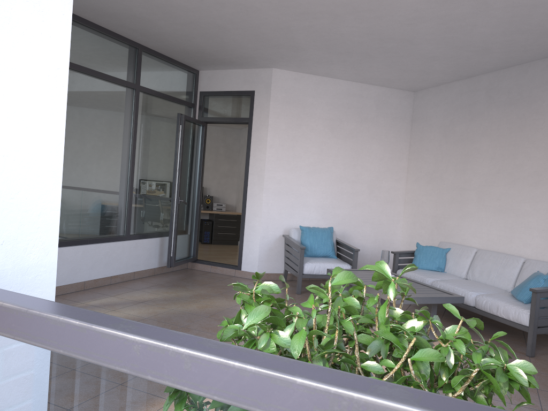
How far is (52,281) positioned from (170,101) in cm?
557

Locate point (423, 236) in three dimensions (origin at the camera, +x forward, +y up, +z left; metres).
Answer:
(6.80, -0.44, -2.14)

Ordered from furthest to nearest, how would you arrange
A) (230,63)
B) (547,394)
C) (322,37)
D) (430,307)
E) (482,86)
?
(230,63), (482,86), (322,37), (430,307), (547,394)

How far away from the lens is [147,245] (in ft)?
20.2

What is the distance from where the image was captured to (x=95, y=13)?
479 cm

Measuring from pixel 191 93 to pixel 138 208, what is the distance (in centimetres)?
193

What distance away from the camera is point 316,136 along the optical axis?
22.0 ft

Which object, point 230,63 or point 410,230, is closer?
point 230,63

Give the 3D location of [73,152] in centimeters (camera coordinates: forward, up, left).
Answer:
(502, 56, 212)

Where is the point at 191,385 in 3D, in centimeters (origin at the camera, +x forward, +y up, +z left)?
(55, -21, 9)

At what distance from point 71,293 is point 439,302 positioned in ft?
12.2

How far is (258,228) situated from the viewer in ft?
21.4

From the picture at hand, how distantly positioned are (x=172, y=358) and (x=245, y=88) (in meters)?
6.30

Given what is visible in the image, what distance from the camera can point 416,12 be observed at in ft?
13.5

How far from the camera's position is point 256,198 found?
21.4ft

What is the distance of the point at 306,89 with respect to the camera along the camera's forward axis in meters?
6.60

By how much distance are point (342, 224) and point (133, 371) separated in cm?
646

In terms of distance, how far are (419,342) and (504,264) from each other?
4788mm

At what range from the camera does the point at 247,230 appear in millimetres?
6590

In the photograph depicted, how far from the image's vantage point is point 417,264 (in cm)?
596

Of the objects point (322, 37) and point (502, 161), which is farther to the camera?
point (502, 161)

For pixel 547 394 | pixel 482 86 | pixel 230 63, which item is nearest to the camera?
pixel 547 394
